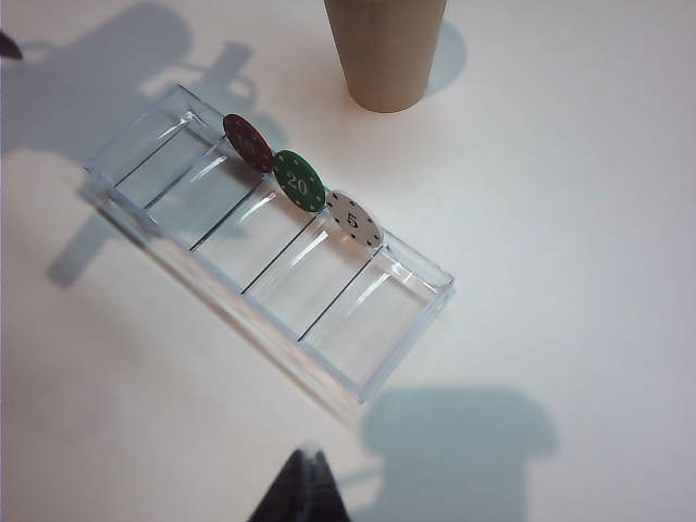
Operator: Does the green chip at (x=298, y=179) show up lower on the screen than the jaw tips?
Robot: no
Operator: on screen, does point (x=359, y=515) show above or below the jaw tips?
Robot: below
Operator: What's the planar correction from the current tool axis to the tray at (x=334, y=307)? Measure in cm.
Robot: 0.5 left, then 7.9 down
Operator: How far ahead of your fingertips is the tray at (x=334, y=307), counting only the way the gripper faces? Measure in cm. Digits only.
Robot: 15.1
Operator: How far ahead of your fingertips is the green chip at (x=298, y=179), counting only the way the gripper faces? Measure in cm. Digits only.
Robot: 19.1
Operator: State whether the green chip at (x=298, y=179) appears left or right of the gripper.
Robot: left
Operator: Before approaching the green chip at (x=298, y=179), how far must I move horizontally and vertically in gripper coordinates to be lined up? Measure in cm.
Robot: 2.6 left, then 2.3 down
